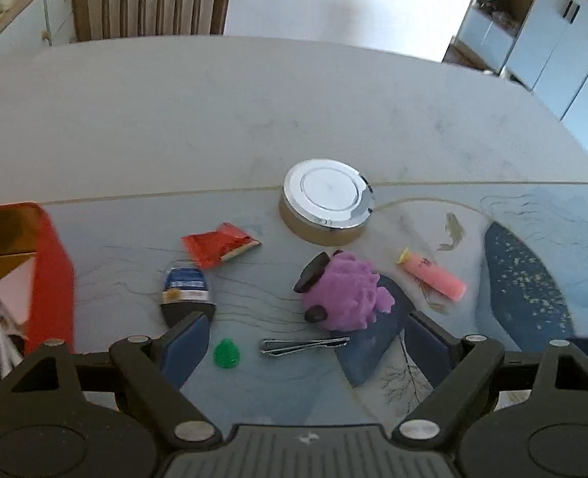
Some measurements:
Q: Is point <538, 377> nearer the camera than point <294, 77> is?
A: Yes
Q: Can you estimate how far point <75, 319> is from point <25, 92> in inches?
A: 13
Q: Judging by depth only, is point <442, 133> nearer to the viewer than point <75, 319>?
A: No
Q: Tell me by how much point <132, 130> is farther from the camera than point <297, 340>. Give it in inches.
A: 4
